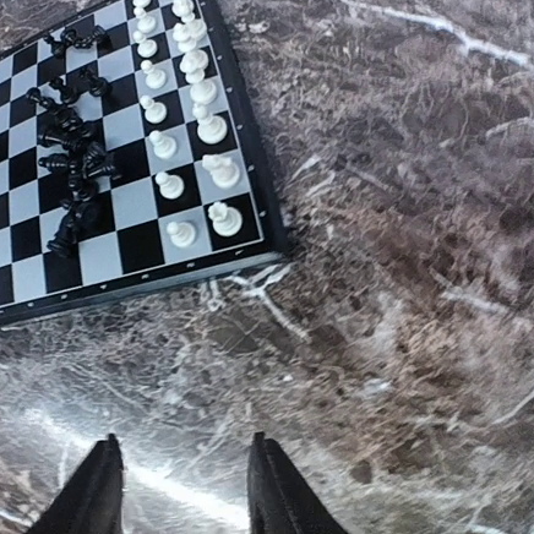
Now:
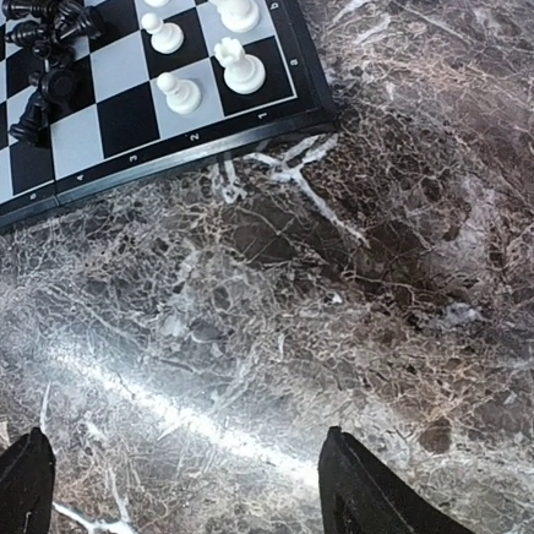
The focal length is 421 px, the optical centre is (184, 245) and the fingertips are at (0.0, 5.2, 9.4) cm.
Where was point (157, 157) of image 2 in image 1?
[163, 277]
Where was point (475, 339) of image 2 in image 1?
[387, 403]
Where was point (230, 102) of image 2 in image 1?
[217, 241]
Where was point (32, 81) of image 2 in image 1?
[64, 205]
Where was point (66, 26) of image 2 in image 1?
[93, 165]
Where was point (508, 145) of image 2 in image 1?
[414, 267]
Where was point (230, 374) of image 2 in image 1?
[212, 430]
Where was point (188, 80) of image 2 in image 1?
[186, 222]
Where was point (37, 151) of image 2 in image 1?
[67, 261]
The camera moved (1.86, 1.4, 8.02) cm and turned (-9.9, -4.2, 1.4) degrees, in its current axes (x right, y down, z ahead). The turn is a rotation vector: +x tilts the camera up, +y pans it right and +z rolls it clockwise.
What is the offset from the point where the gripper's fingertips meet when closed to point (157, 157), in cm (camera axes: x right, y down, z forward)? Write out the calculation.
Same point in image 1: (163, 277)
Lens distortion: small
Without the rotation = (163, 277) rotated by (9.9, 4.2, -1.4) degrees = (194, 204)
Disparity in y = 204 - 157 = 47 px
Pixels from centre = 204 - 245 = -41 px
Depth = (focal length * move down - pixels from centre * move ahead) / disparity = (421 * 1.4 - (-41) * 8.02) / 47 = (589.4 - (-328.82)) / 47 = 918.22 / 47 = 19.5 cm
Right of the camera = (x - centre x) * depth / focal length = (157 - 184) * 19.5 / 421 = -1.3 cm
Down from the camera = (y - centre y) * depth / focal length = (157 - 245) * 19.5 / 421 = -4.1 cm
From the fingertips = (right, down, depth) - fingertips = (-1.3, -4.1, 19.5) - (0.0, 5.2, 9.4) = (-1.3, -9.3, 10.1) cm
Would the fingertips close on that exact spot? no
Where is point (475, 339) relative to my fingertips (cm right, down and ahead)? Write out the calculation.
Same point in image 1: (387, 403)
Lens distortion: too large to triangulate
Depth ≈ 14.5 cm
Right of the camera ≈ 12.2 cm
Down from the camera ≈ 3.9 cm
From the fingertips = (right, down, depth) - fingertips = (12.2, 3.9, 14.5) - (0.0, 5.2, 9.4) = (12.2, -1.3, 5.1) cm
Would the fingertips close on that exact spot? no
